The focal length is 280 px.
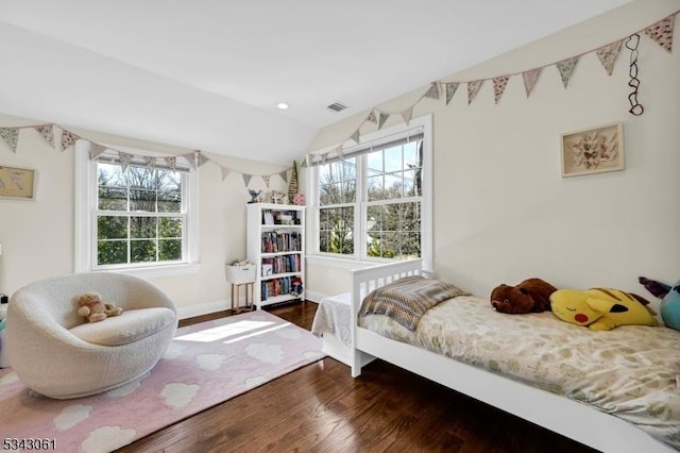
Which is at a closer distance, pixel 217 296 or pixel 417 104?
pixel 417 104

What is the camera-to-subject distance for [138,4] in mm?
1702

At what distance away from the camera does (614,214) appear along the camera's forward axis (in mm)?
1784

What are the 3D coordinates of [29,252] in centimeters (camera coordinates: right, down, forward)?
(-280, 23, 254)

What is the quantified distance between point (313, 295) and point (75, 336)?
2665 mm

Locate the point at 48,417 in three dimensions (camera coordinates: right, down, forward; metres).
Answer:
(-1.65, 1.08, 1.59)

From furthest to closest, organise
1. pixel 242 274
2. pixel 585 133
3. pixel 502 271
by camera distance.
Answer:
pixel 242 274 → pixel 502 271 → pixel 585 133

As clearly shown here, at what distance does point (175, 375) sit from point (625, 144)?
3379 mm

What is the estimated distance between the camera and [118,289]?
2314 mm

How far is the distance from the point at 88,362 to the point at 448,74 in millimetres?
3396

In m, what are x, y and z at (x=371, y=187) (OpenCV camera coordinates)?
(0.37, -0.46, 3.37)

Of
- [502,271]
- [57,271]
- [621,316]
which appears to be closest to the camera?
[621,316]

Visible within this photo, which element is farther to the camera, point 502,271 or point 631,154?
point 502,271

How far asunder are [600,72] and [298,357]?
2.97 metres

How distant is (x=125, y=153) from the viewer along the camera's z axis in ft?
9.96

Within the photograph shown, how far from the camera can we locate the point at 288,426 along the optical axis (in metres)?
1.56

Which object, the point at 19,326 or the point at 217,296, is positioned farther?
the point at 217,296

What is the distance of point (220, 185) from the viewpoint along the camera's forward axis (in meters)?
3.69

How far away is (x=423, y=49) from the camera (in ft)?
7.14

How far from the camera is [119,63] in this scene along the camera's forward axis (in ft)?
7.59

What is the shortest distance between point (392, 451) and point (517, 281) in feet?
4.99

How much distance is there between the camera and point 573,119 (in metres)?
1.93

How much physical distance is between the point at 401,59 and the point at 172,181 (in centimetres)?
291
